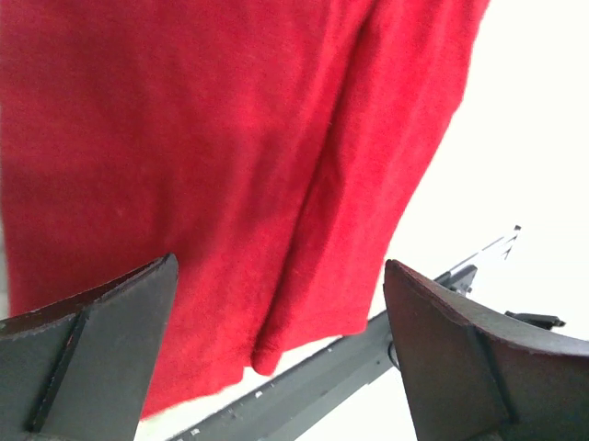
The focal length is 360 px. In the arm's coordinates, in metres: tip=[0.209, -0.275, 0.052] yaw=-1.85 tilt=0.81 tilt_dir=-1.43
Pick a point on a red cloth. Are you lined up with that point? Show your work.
Red cloth: pixel (254, 138)
Spot straight below the gripper: (232, 232)
Gap right in the image: about 0.014 m
Gap up in the image: about 0.042 m
Image right, in the arm's axes = (cos(yaw), sin(yaw)) = (cos(-1.85), sin(-1.85)) = (-0.276, -0.961)
Image up, in the arm's axes = (-sin(yaw), cos(yaw)) = (0.961, -0.276)
Move = gap right * image right + gap up * image up = 0.014 * (-0.276, -0.961) + 0.042 * (0.961, -0.276) = (0.036, -0.025) m
Goal = tip + move = (0.209, -0.275) + (0.036, -0.025) = (0.245, -0.300) m
Length of the move = sqrt(0.036^2 + (-0.025)^2) = 0.044 m
Lined up (within 0.02 m)? 0.044 >= 0.02, so no
